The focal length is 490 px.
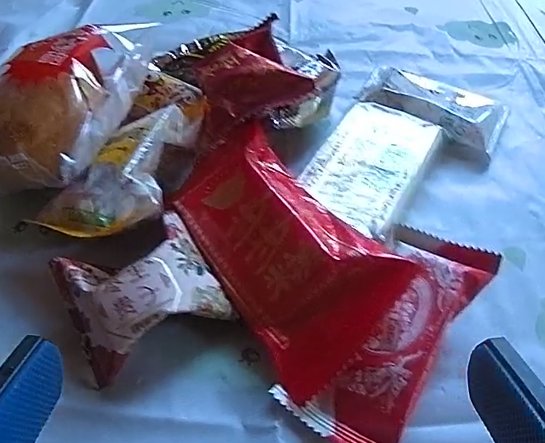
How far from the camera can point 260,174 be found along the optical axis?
19.5 centimetres

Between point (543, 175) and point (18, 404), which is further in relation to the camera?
point (543, 175)

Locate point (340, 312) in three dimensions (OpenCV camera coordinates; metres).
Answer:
(0.023, 0.031, 0.165)

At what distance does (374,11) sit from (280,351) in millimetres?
286

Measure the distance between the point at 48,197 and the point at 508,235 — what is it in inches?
9.02

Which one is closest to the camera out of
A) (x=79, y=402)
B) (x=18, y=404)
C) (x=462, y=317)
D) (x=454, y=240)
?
(x=18, y=404)

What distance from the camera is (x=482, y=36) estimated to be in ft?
1.085

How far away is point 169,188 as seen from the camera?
0.682ft

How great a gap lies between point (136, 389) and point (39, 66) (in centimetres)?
14.5

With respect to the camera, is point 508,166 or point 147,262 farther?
point 508,166

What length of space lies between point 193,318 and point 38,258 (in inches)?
3.23

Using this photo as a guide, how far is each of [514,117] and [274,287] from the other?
0.650 ft

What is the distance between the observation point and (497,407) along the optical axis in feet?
0.303

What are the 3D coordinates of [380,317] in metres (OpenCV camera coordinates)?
(0.036, 0.032, 0.158)

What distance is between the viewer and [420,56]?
12.16 inches

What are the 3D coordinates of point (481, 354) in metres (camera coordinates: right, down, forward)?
(0.048, 0.031, 0.103)

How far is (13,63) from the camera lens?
0.671ft

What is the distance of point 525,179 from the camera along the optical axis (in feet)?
0.776

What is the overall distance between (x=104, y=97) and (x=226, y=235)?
0.271ft

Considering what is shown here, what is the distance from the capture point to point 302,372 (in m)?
0.162

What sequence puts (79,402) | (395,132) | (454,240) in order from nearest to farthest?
(79,402), (454,240), (395,132)

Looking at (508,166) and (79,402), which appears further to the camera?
(508,166)

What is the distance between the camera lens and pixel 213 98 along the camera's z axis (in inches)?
8.34
